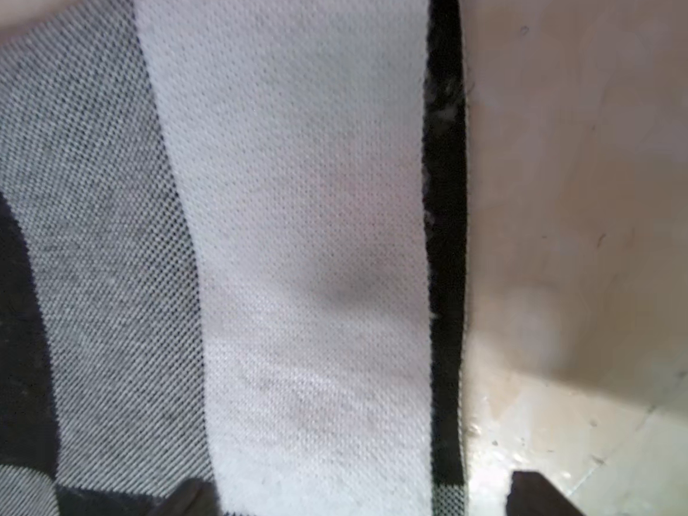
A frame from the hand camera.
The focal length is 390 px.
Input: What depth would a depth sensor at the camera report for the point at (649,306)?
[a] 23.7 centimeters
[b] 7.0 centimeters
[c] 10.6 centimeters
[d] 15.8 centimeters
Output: [c] 10.6 centimeters
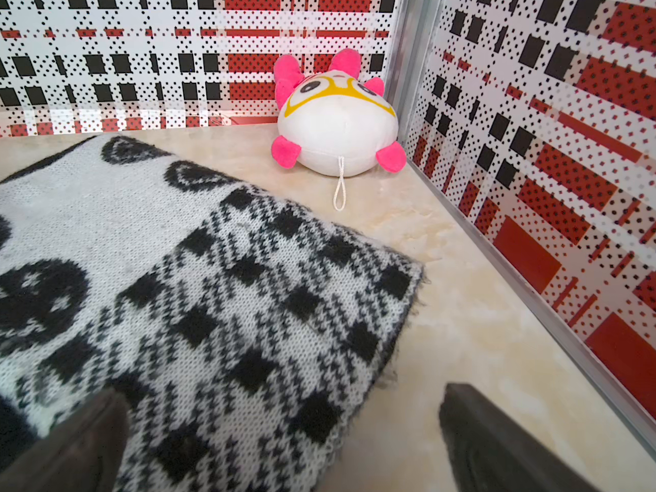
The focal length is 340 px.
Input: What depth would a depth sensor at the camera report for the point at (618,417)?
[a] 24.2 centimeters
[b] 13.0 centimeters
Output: [a] 24.2 centimeters
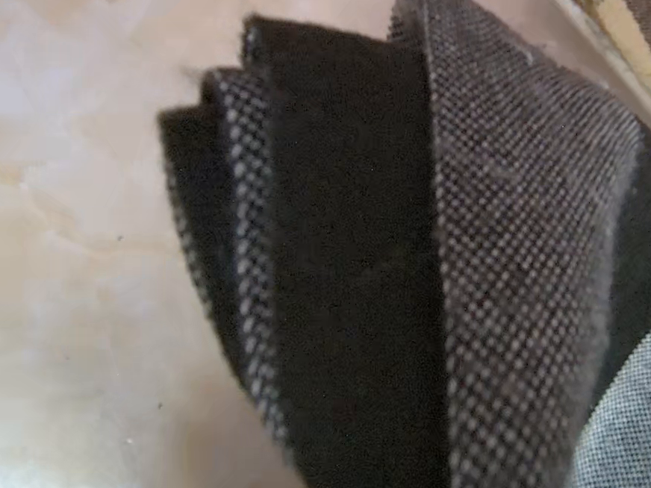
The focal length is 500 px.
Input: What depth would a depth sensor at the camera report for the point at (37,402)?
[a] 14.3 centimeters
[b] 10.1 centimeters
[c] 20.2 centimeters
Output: [c] 20.2 centimeters
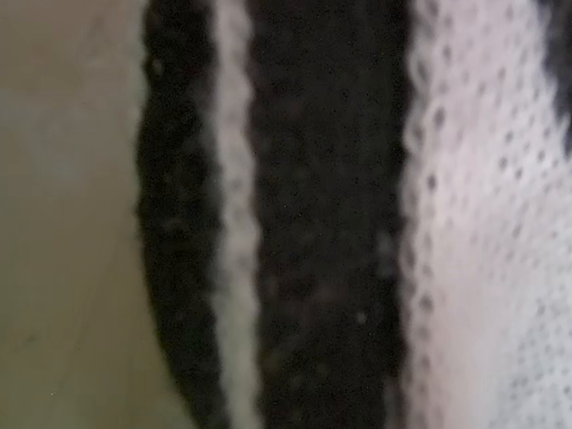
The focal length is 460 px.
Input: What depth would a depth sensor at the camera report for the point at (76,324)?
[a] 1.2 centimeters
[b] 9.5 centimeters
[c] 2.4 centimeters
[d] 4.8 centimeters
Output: [b] 9.5 centimeters
